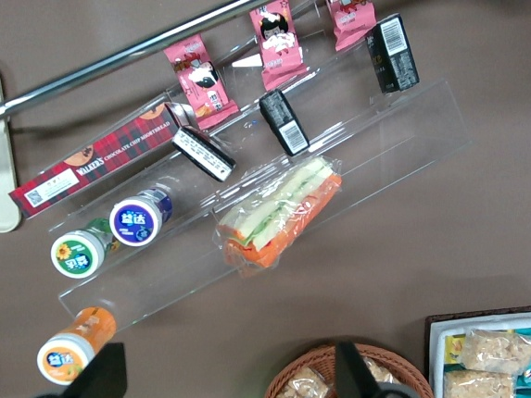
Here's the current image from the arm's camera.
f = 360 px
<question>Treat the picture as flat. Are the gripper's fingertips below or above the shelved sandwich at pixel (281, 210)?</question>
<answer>Below</answer>
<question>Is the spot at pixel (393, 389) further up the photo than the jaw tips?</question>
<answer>No</answer>
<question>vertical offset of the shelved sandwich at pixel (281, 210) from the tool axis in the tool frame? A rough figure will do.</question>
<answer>Up 0.04 m</answer>
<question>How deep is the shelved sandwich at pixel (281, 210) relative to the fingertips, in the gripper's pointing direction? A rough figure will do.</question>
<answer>0.19 m</answer>
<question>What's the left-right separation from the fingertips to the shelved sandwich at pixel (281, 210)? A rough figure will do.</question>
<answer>Right 0.03 m</answer>
